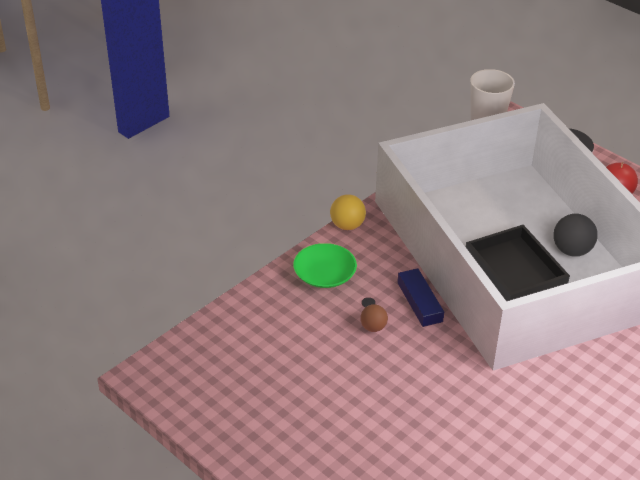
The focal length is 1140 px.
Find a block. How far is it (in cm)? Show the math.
Pixel: (420, 297)
Opposite edges: (409, 303), (431, 291)
Size in pixels = sqrt((431 - 409)**2 + (303 - 291)**2) = 25 px
True size ~ 3.8 cm
Depth = focal length * true size / size in pixels = 1140 * 3.8 / 25 = 173.3 cm
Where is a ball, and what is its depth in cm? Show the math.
Pixel: (575, 235)
Opposite edges: (553, 235), (597, 235)
Size in pixels = 597 - 553 = 44 px
True size ~ 6.6 cm
Depth = focal length * true size / size in pixels = 1140 * 6.6 / 44 = 171.0 cm
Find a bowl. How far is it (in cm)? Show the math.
Pixel: (325, 265)
Opposite edges: (294, 265), (356, 265)
Size in pixels = 356 - 294 = 62 px
True size ~ 9.4 cm
Depth = focal length * true size / size in pixels = 1140 * 9.4 / 62 = 172.8 cm
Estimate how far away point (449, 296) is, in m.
1.68
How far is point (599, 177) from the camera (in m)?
1.75
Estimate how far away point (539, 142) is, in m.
1.90
